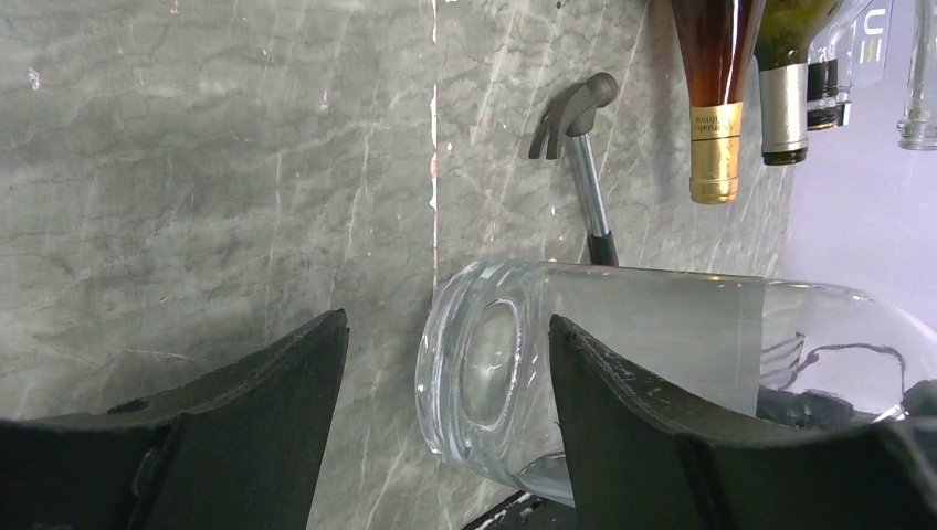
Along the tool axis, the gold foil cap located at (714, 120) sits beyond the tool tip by 17.1 centimetres.
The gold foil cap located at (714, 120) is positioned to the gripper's right.
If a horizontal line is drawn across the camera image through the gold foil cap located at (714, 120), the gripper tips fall below it.
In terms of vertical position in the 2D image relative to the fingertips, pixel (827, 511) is further down.
